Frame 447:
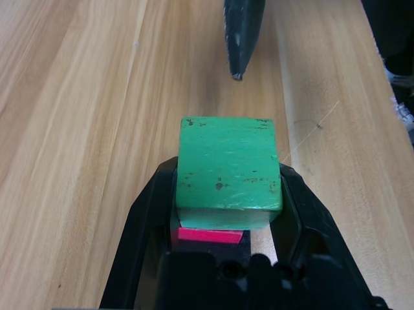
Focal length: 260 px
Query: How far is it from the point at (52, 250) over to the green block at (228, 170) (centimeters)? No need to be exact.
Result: 15
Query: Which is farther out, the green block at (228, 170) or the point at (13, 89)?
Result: point at (13, 89)
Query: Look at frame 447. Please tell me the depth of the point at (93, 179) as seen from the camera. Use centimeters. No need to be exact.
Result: 20
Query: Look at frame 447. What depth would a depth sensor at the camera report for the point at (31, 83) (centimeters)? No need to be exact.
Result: 25
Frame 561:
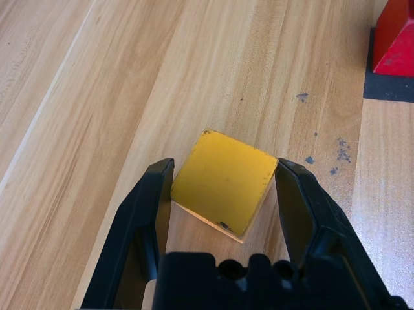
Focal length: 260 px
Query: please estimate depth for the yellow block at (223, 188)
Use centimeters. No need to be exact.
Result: 12
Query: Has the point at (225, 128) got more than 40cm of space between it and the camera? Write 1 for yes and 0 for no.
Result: 0
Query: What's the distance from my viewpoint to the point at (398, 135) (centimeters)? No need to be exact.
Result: 15
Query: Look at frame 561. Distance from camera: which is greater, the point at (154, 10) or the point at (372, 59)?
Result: point at (154, 10)
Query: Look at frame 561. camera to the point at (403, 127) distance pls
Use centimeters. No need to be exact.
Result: 15
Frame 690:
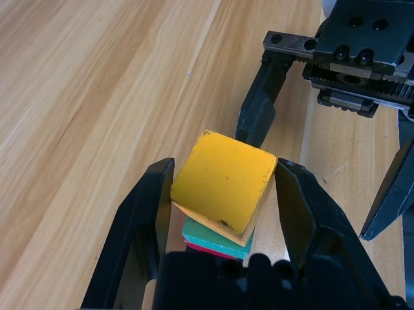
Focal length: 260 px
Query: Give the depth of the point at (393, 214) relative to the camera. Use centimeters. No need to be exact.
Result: 12
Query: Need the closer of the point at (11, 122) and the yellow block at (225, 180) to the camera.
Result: yellow block at (225, 180)
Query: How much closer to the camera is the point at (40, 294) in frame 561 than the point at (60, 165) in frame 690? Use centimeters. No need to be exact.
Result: 11
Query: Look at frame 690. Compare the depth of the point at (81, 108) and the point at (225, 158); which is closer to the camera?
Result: point at (225, 158)
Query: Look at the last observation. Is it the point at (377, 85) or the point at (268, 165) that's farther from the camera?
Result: point at (377, 85)
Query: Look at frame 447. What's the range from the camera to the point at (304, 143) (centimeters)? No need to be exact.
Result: 20
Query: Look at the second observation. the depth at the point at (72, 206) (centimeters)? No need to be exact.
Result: 17
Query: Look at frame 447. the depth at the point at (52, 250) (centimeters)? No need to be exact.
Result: 18
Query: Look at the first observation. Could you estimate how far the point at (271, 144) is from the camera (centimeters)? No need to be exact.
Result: 11
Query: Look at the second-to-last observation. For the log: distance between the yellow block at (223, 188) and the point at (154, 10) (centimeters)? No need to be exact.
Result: 18
